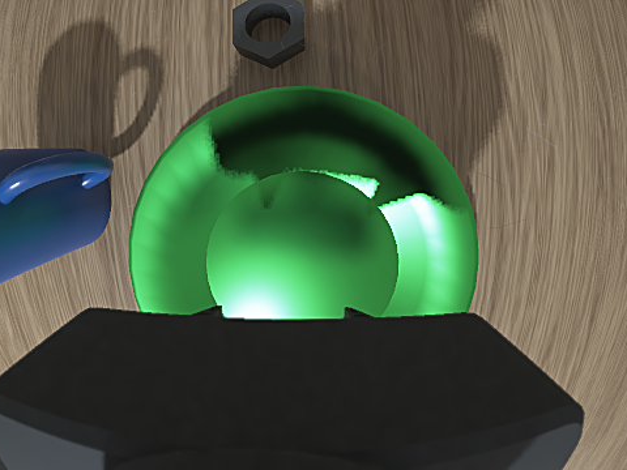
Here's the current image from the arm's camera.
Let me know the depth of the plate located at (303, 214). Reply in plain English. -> About 18.8 cm from the camera.
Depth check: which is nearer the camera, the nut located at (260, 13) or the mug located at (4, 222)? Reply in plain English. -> The mug is closer.
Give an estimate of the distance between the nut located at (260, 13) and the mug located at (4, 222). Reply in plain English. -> Close to 17.1 cm.
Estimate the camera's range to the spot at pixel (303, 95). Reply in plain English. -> About 15.6 cm.
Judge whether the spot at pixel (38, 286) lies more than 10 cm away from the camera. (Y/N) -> Y
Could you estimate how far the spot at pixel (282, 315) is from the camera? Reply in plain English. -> Roughly 20.2 cm from the viewpoint.
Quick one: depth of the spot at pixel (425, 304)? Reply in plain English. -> It's roughly 19.2 cm from the lens.
